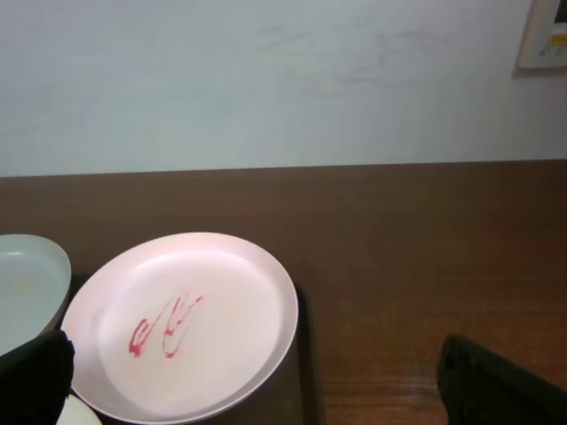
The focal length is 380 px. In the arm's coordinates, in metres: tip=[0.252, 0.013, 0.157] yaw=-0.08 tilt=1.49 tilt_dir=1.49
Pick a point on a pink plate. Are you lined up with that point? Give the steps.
Pink plate: pixel (178, 325)
Going straight down, the gripper lands: below the picture
Offset right in the picture ≈ -0.071 m
Offset up in the picture ≈ 0.166 m
Picture right, in the arm's axes = (cos(yaw), sin(yaw)) = (cos(-0.08), sin(-0.08)) = (0.997, -0.080)
Picture up, in the arm's axes = (-sin(yaw), cos(yaw)) = (0.080, 0.997)
Move = offset right * picture right + offset up * picture up = -0.071 * (0.997, -0.080) + 0.166 * (0.080, 0.997) = (-0.058, 0.171) m
Target = tip + move = (0.252, 0.013) + (-0.058, 0.171) = (0.194, 0.184) m
Length of the move = sqrt((-0.058)^2 + 0.171^2) = 0.181 m
Lined up (within 0.02 m)? 0.181 >= 0.02, so no
